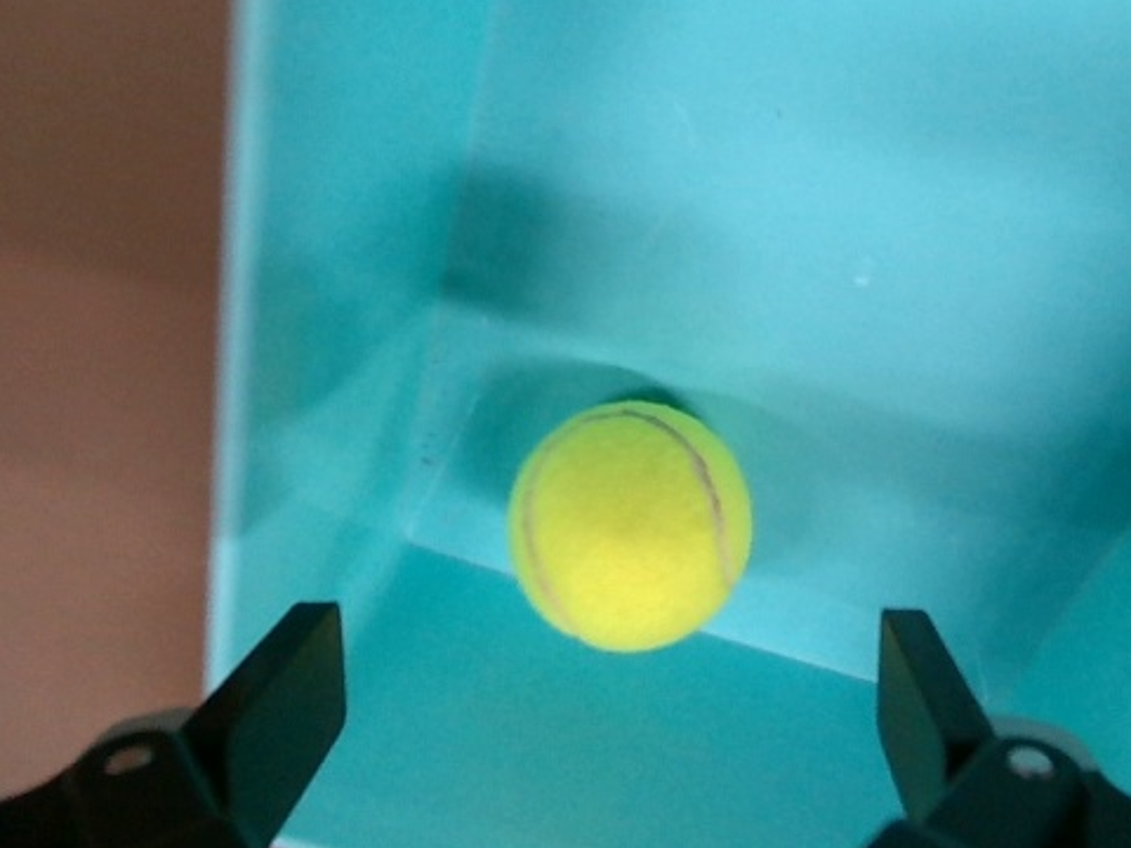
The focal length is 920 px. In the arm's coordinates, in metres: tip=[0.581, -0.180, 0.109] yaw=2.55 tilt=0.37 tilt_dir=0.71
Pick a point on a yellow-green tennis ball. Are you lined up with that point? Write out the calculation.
Yellow-green tennis ball: pixel (627, 521)
Spot straight below the gripper: (675, 336)
Offset right in the picture ≈ -0.007 m
Offset up in the picture ≈ -0.027 m
Picture right, in the arm's axes = (cos(yaw), sin(yaw)) = (cos(2.55), sin(2.55)) = (-0.830, 0.558)
Picture up, in the arm's axes = (-sin(yaw), cos(yaw)) = (-0.558, -0.830)
Move = offset right × picture right + offset up × picture up = -0.007 × (-0.830, 0.558) + (-0.027) × (-0.558, -0.830) = (0.021, 0.019) m
Target = tip + move = (0.581, -0.180) + (0.021, 0.019) = (0.602, -0.161) m
Length of the move = √(0.021² + 0.019²) = 0.028 m
Lined up (within 0.02 m)? 0.028 ≥ 0.02, so no
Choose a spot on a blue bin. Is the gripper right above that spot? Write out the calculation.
Blue bin: pixel (910, 151)
Spot straight below the gripper: (675, 336)
Offset right in the picture ≈ 0.060 m
Offset up in the picture ≈ 0.056 m
Picture right, in the arm's axes = (cos(yaw), sin(yaw)) = (cos(2.55), sin(2.55)) = (-0.830, 0.558)
Picture up, in the arm's axes = (-sin(yaw), cos(yaw)) = (-0.558, -0.830)
Move = offset right × picture right + offset up × picture up = 0.060 × (-0.830, 0.558) + 0.056 × (-0.558, -0.830) = (-0.081, -0.013) m
Target = tip + move = (0.581, -0.180) + (-0.081, -0.013) = (0.500, -0.193) m
Length of the move = √((-0.081)² + (-0.013)²) = 0.082 m
Lined up (within 0.02 m)? 0.082 ≥ 0.02, so no
